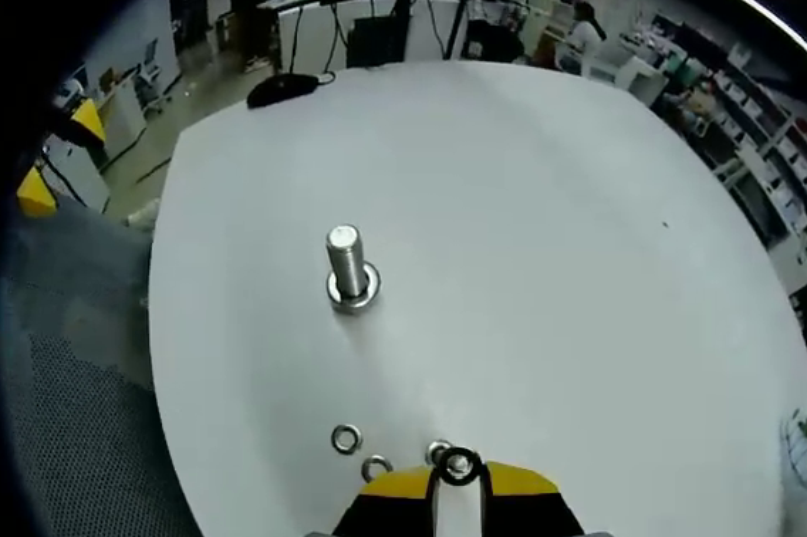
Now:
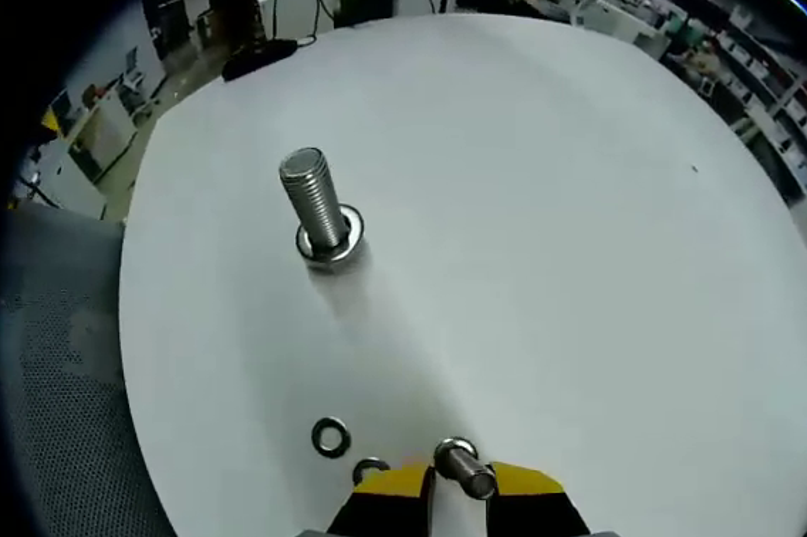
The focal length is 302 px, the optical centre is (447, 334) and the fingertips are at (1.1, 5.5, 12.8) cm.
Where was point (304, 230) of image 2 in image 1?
[334, 279]
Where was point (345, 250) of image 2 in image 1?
[365, 300]
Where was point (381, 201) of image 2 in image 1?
[391, 237]
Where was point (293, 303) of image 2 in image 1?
[316, 334]
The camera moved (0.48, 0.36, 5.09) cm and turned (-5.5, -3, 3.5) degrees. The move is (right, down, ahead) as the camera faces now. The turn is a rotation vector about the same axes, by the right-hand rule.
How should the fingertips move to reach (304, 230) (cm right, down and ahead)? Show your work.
Same point in image 1: (334, 279)
Lens distortion: too large to triangulate
Depth by eye ≈ 13.7 cm
Right of the camera ≈ -7.4 cm
Down from the camera ≈ -5.4 cm
From the fingertips = (right, down, depth) - fingertips = (-7.4, -5.4, 13.7) - (1.1, 5.5, 12.8) = (-8.5, -10.9, 0.9) cm
Between the fingers? no
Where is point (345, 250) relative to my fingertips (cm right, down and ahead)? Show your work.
Same point in image 1: (365, 300)
Lens distortion: too large to triangulate
Depth by eye ≈ 13.6 cm
Right of the camera ≈ -4.9 cm
Down from the camera ≈ -4.0 cm
From the fingertips = (right, down, depth) - fingertips = (-4.9, -4.0, 13.6) - (1.1, 5.5, 12.8) = (-6.0, -9.5, 0.8) cm
Between the fingers? no
